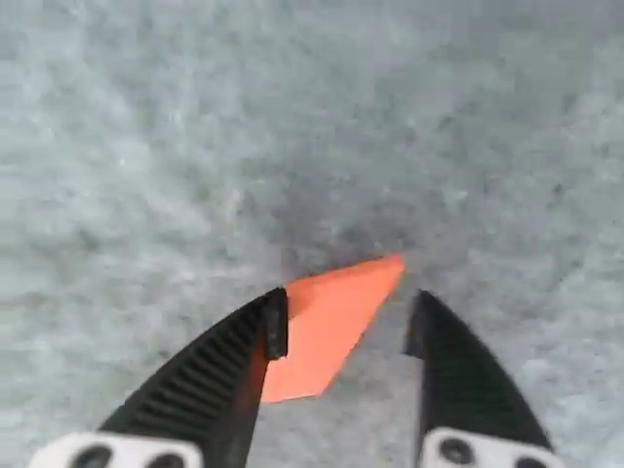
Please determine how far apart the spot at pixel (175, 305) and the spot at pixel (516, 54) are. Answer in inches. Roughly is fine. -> 5
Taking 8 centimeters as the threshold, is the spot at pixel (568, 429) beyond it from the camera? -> Yes.
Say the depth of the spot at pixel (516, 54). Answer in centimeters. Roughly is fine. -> 11
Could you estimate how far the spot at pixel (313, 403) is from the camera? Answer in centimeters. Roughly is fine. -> 15
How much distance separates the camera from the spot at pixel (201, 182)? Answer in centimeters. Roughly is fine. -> 12
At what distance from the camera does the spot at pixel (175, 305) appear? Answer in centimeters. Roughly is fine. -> 14
